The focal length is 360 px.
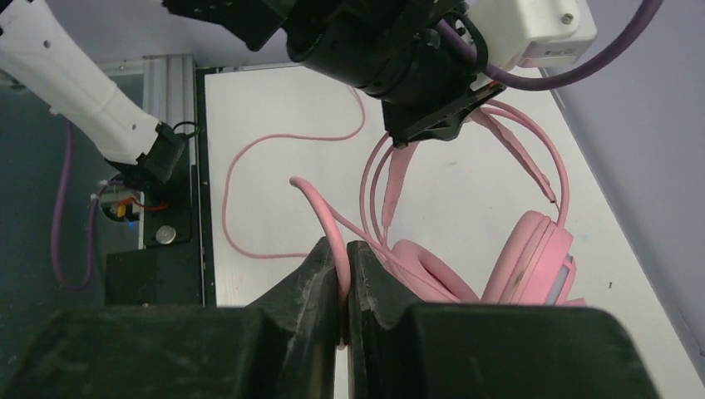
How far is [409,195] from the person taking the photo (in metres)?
0.62

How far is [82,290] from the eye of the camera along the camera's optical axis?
51.5cm

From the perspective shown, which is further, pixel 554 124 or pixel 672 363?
pixel 554 124

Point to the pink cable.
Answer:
[327,218]

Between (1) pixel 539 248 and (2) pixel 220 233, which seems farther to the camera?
(2) pixel 220 233

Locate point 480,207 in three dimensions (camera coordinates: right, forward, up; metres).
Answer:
(0.227, 0.624, -0.017)

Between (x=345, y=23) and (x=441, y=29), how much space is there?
77 millimetres

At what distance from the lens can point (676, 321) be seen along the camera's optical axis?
0.57m

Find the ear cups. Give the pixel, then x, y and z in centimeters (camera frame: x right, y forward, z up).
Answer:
(529,250), at (13.2, 26.2, -3.9)

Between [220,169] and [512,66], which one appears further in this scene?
[220,169]

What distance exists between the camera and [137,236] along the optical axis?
0.55m

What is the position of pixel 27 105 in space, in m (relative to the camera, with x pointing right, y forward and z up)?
(-0.573, 0.631, 0.164)

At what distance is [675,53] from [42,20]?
78.0 cm

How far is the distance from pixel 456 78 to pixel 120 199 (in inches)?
21.35

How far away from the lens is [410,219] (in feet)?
1.98

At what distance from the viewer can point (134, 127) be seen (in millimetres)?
430

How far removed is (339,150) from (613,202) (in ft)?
1.67

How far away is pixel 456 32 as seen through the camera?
0.24 m

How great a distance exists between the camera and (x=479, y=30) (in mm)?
235
